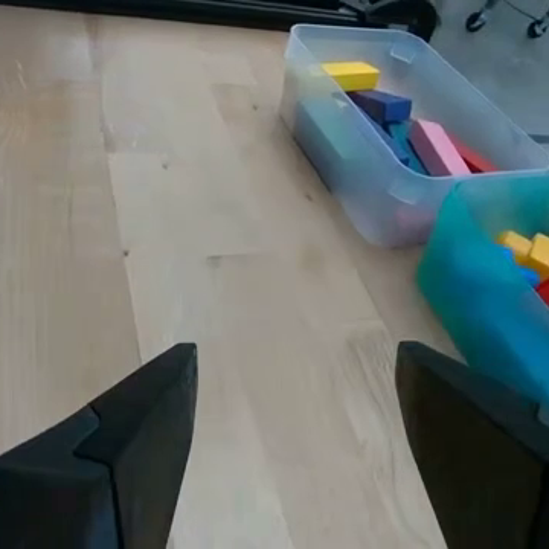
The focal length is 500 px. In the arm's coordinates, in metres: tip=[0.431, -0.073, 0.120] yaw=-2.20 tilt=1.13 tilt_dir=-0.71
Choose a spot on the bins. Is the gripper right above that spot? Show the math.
Bins: at (429, 153)
Spot straight below the gripper: (224, 533)
Offset right in the picture ≈ 0.128 m
Offset up in the picture ≈ 0.239 m
Picture right, in the arm's axes = (cos(yaw), sin(yaw)) = (cos(-2.20), sin(-2.20)) = (-0.589, -0.808)
Picture up, in the arm's axes = (-sin(yaw), cos(yaw)) = (0.808, -0.589)
Move = offset right · picture right + offset up · picture up = 0.128 · (-0.589, -0.808) + 0.239 · (0.808, -0.589) = (0.118, -0.244) m
Target = tip + move = (0.431, -0.073) + (0.118, -0.244) = (0.549, -0.317) m
Distance to move = √(0.118² + (-0.244)²) = 0.271 m
Lined up (within 0.02 m)? 0.271 ≥ 0.02, so no
